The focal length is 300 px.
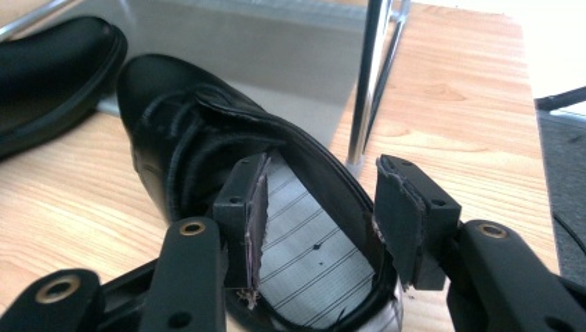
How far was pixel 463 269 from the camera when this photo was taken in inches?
2.69

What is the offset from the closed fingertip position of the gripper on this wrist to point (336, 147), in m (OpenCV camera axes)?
(0.030, -0.023, 0.153)

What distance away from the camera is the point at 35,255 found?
0.214 m

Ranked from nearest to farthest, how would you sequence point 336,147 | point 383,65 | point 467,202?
point 467,202 → point 336,147 → point 383,65

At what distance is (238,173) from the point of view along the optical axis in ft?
0.301

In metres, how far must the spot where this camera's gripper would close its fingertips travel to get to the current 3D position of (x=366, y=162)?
0.151

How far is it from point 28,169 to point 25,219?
0.054 meters

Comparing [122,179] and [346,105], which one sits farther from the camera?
[346,105]

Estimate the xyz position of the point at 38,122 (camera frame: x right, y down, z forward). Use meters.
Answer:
(-0.226, -0.038, 0.264)

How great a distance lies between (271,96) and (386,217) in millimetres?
233

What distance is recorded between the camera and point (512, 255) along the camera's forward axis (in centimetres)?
6.0

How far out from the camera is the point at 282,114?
29.0 centimetres

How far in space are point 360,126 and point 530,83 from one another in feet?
0.806

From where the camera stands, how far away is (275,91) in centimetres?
30.9

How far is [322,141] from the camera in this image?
26.9 cm

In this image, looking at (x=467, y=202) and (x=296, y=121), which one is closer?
(x=467, y=202)

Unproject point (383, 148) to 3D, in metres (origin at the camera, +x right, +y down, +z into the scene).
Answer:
(0.080, -0.015, 0.263)

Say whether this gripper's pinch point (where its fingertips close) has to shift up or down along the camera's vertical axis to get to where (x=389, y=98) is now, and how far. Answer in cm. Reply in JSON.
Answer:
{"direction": "up", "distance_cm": 7.3}

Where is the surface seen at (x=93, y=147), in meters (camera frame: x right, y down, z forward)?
(-0.183, -0.017, 0.274)

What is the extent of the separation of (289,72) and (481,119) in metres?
0.196

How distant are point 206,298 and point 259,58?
0.328m

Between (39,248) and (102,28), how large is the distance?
20.4 cm

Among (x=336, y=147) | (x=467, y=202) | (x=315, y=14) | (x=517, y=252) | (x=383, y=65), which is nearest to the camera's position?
(x=517, y=252)

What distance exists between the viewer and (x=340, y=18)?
39.2 centimetres

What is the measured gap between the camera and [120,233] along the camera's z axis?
0.223 metres

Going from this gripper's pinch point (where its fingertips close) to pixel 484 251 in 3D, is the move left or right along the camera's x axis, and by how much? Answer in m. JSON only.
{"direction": "right", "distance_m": 0.031}
